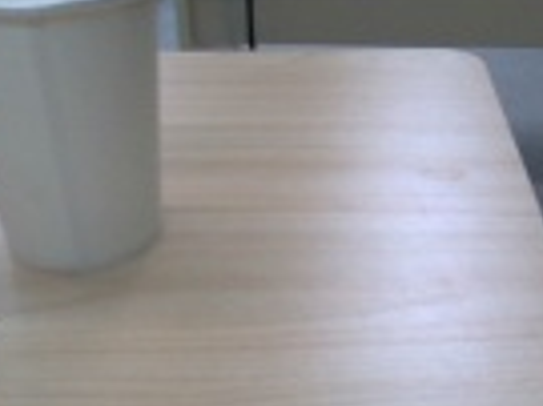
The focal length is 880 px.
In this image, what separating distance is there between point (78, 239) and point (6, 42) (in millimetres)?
69

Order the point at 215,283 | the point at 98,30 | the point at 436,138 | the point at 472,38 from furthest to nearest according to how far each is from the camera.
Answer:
the point at 472,38, the point at 436,138, the point at 215,283, the point at 98,30

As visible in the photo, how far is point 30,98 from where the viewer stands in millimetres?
261

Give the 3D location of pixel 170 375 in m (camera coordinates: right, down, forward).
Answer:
(-0.028, 0.048, 0.243)

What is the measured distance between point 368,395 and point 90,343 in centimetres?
8.4

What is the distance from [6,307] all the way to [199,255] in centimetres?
6.4

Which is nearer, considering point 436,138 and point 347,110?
point 436,138

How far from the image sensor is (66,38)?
252 millimetres

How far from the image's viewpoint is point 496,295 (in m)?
0.27

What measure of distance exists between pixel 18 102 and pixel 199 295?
0.258ft

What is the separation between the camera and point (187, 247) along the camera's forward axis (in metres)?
0.31

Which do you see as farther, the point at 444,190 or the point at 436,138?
the point at 436,138

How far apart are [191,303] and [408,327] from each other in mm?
68

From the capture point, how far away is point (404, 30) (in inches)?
61.51

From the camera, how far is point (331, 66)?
0.47 metres

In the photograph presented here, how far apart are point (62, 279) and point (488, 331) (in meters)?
0.14

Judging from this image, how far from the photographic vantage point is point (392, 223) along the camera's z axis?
1.035 feet

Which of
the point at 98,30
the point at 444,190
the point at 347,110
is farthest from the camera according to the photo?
the point at 347,110

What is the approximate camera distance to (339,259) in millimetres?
294

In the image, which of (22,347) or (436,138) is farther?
(436,138)

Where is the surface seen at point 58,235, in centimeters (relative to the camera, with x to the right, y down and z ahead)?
(-6.8, 1.1, 28.9)

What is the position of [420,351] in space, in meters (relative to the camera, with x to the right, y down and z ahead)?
(0.043, 0.043, 0.247)

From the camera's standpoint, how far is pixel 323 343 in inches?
9.97
